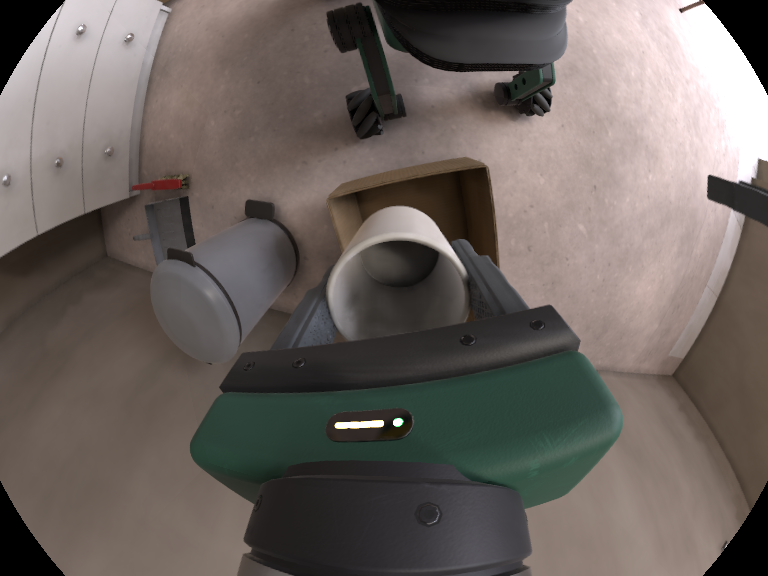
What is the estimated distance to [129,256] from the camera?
0.776m

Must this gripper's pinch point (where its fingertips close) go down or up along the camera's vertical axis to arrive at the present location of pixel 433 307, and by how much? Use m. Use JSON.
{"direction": "down", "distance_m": 0.029}

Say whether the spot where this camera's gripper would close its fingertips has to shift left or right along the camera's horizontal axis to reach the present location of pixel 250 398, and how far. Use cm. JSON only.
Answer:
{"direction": "left", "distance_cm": 4.9}

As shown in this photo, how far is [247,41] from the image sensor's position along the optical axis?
427 millimetres

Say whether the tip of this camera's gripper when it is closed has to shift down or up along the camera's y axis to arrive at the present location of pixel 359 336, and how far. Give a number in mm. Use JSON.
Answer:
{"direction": "down", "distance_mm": 45}

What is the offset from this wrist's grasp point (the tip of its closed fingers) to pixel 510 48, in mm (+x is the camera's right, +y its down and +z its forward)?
(139, -268, 1)

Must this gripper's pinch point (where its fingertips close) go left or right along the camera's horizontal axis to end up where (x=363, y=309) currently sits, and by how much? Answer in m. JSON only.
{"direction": "left", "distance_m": 0.025}

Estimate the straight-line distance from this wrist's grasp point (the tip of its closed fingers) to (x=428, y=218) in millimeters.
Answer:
44

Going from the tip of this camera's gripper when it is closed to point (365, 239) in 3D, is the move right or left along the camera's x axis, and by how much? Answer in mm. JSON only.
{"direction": "left", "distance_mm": 20}

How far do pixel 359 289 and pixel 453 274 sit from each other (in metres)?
0.072

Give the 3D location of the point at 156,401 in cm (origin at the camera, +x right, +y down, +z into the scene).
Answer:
(-53.1, 26.5, 39.6)

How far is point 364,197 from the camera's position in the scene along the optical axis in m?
0.642

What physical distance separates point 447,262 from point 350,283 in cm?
7.0

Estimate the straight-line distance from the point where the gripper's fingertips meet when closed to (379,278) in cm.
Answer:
4.7

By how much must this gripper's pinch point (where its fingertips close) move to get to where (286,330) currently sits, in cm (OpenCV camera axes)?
(-5.7, 3.5, -6.9)

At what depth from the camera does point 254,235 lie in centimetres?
56.3

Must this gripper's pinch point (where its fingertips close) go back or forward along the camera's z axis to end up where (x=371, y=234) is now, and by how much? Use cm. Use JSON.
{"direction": "back", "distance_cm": 5.7}

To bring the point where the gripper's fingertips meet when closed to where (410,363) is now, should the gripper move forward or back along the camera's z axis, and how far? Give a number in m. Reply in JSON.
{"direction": "back", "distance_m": 0.120}

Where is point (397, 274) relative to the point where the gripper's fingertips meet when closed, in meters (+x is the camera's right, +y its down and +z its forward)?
(0.001, 0.003, 0.042)

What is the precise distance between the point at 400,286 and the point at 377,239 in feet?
0.374
